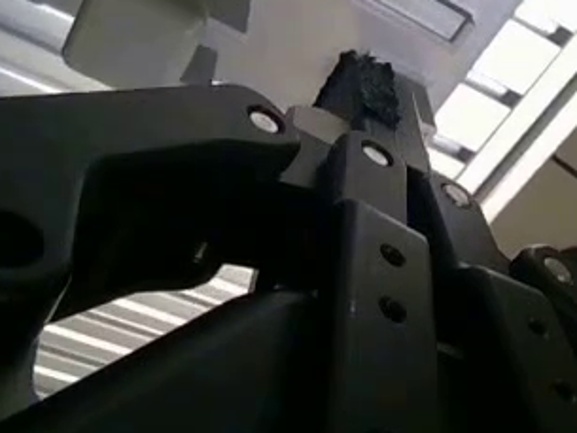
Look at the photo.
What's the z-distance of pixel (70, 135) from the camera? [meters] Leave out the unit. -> 0.088
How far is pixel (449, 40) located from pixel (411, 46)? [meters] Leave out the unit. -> 0.019
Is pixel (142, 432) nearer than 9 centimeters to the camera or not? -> yes
